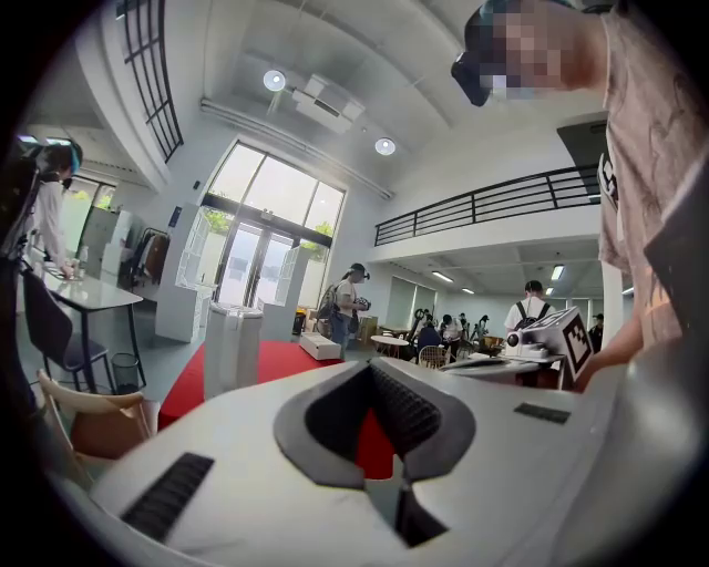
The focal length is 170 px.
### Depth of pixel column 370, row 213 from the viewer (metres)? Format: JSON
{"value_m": 4.479}

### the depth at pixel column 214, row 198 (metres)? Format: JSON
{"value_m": 2.593}

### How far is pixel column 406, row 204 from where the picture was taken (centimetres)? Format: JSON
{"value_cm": 385.1}

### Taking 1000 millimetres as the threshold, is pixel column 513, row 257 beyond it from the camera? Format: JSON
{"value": true}

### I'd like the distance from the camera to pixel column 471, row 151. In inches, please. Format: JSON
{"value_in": 100.0}

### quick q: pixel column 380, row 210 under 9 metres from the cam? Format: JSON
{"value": true}

